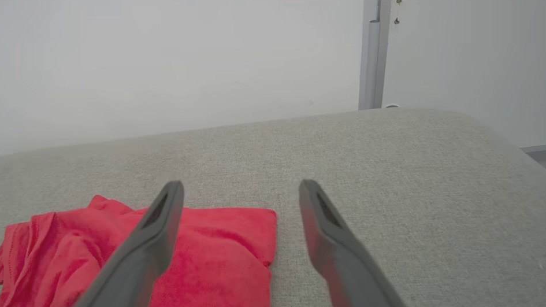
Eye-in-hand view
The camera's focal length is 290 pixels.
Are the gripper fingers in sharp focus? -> No, the gripper fingers look blurry.
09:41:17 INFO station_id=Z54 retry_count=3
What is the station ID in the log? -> The station ID is Z54.
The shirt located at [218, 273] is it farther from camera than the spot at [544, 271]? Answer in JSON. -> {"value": false}
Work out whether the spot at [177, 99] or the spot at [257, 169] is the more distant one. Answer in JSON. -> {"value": "spot at [177, 99]"}
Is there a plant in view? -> No, there is no plant in view.
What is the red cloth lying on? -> A grey textured surface.
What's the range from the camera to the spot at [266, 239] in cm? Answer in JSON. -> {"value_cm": 22.7}
